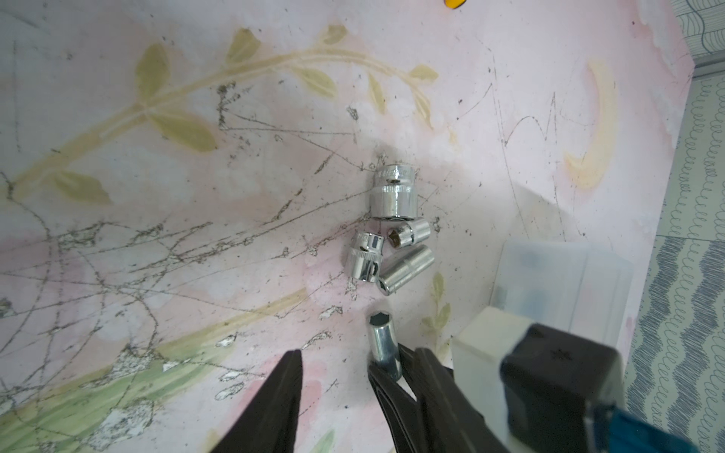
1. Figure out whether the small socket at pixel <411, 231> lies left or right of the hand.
right
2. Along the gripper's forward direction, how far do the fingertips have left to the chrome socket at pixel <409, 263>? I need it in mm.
95 mm
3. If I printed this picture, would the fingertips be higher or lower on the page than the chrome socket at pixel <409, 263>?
lower
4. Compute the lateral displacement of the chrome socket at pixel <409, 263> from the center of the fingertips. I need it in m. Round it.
right by 0.04 m
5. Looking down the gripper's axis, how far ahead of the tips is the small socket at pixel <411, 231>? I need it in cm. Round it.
10 cm
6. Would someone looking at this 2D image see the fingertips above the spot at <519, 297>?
no
